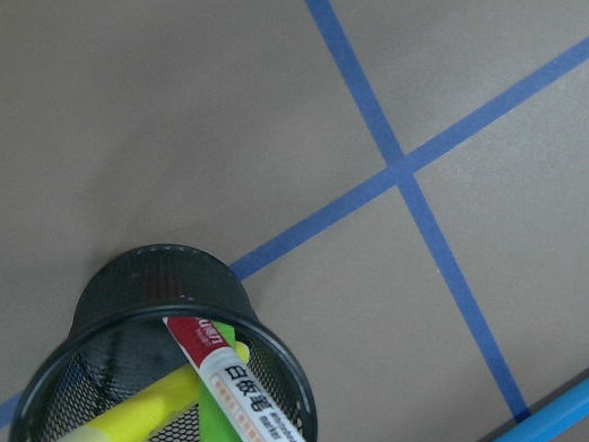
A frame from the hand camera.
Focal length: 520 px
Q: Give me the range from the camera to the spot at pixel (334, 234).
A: The depth of the spot at pixel (334, 234) is 0.26m.
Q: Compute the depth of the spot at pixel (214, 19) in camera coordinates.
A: The spot at pixel (214, 19) sits 0.23m from the camera.
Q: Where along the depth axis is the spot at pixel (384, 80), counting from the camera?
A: The camera sees the spot at pixel (384, 80) at a depth of 0.25m.
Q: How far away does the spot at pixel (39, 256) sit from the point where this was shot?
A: Seen from the camera, the spot at pixel (39, 256) lies at a depth of 0.22m.
